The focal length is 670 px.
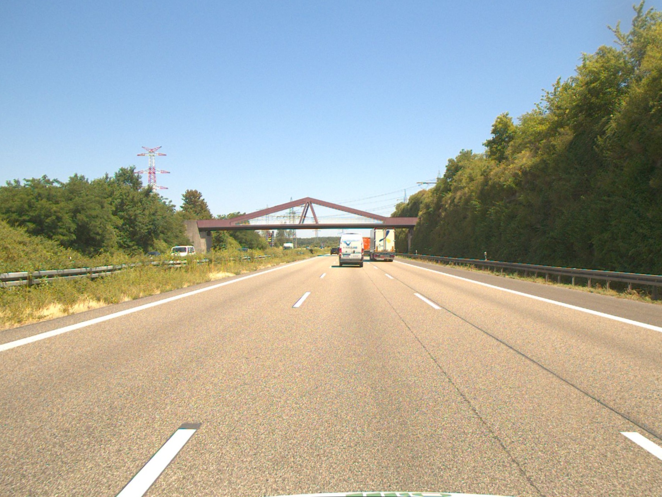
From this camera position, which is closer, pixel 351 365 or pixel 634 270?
pixel 351 365

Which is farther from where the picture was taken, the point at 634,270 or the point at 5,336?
the point at 634,270

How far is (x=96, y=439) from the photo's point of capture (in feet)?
17.7

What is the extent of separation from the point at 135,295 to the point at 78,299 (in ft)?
10.2

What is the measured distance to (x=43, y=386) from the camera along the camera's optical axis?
24.2ft

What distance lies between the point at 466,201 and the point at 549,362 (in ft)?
219

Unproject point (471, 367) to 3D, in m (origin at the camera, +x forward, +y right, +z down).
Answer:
(8.54, 1.81, 1.46)

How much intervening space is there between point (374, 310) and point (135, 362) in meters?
8.45

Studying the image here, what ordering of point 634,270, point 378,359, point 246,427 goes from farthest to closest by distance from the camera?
point 634,270, point 378,359, point 246,427

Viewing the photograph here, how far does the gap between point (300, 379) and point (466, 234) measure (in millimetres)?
64698

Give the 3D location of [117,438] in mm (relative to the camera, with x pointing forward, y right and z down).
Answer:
(5436, -1700, 1443)

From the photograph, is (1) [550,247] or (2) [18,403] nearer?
(2) [18,403]

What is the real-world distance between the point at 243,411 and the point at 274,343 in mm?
4535

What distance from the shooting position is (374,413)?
20.2 ft

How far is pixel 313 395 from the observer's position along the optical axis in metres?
7.08

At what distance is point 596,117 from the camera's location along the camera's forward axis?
125 ft

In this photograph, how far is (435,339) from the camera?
11226 millimetres

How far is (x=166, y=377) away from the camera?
7.88m

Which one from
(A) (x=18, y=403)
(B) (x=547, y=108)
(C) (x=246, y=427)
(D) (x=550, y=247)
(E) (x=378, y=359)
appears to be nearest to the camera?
(C) (x=246, y=427)

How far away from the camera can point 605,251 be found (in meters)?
30.7

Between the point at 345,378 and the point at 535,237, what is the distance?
39.6 meters

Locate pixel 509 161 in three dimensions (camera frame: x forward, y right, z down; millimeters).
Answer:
(57086, 15423, -7187)

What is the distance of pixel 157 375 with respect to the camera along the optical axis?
7970mm
